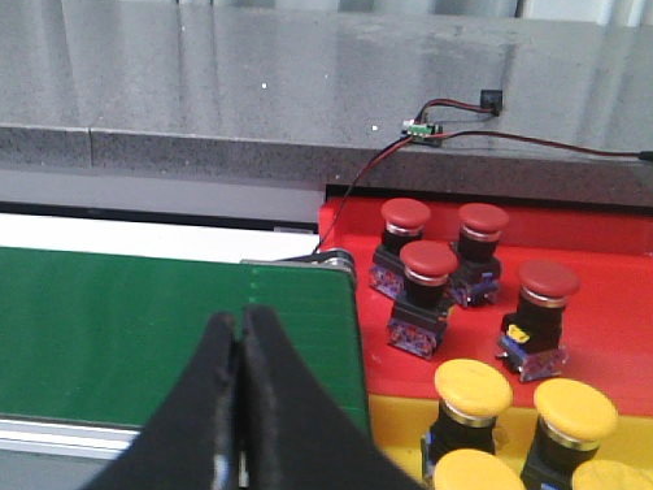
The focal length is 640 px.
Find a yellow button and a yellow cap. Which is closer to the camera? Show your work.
Yellow button: pixel (468, 385), depth ≈ 33.0 cm
Yellow cap: pixel (470, 478), depth ≈ 27.6 cm
Comparison: 27.6 < 33.0
Closer to the camera: yellow cap
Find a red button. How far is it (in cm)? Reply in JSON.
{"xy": [548, 278], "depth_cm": 41.4}
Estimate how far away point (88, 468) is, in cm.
34.1
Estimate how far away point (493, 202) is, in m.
0.579
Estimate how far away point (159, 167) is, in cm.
59.0
